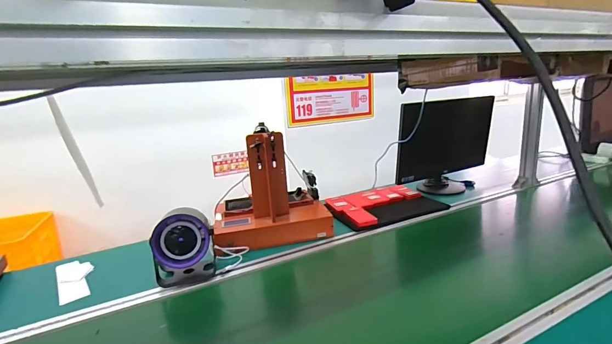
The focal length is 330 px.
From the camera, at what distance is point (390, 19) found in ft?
1.119

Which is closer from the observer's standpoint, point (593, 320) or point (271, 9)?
point (271, 9)

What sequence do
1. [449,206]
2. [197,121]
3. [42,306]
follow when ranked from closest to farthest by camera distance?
[42,306], [449,206], [197,121]

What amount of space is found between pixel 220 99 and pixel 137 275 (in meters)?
2.013

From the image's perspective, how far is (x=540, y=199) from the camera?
145.5 cm

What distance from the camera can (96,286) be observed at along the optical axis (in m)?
0.742

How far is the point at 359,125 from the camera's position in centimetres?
210.8

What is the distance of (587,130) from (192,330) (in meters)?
1.664

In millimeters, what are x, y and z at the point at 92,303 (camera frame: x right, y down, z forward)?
(-465, 286, 719)

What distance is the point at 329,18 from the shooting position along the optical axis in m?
0.314

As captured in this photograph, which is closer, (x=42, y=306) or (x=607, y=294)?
(x=607, y=294)

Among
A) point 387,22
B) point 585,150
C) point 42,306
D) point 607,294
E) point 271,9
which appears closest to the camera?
point 271,9

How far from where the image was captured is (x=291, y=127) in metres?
1.906

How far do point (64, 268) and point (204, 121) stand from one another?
1922 mm

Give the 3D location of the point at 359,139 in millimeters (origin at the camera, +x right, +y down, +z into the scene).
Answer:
(345, -211, 2133)

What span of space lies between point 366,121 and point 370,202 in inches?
45.54

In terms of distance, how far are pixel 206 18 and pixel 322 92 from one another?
5.601 feet

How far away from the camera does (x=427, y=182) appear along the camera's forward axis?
1.231m

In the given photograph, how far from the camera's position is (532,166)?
1.146m

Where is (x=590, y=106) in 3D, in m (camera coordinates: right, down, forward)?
(1.166, -0.268, 1.353)

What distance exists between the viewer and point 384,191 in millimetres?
1146

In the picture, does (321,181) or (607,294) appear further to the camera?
(321,181)
